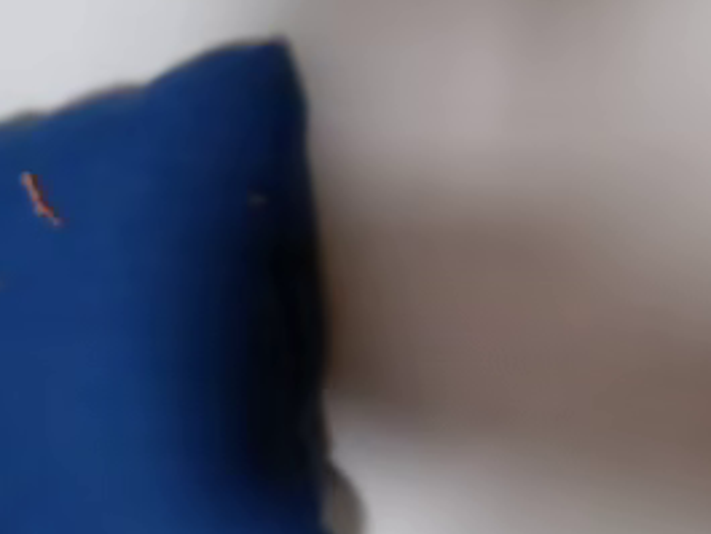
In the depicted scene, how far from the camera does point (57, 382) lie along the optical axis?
156mm

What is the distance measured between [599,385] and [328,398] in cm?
4.6

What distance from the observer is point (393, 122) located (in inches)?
5.38

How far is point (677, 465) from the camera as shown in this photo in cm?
14.1

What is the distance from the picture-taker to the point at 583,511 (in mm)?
152

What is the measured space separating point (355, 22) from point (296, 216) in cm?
3.0

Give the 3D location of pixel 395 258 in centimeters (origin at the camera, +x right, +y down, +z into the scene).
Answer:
(0.6, -0.1, 14.6)

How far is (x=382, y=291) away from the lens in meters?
0.149

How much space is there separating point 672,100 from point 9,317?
0.357 feet

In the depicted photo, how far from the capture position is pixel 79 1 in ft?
0.487

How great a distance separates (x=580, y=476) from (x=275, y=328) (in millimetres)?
52

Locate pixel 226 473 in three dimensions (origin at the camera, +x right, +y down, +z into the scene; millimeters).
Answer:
(-21, 34, 150)

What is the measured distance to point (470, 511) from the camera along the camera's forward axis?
16.1cm

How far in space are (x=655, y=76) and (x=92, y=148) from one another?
0.262 feet

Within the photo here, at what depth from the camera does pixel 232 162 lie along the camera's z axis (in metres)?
0.136

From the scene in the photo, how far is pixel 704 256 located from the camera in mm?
128

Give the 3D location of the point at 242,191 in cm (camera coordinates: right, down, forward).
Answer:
(-1.7, -1.1, 13.8)
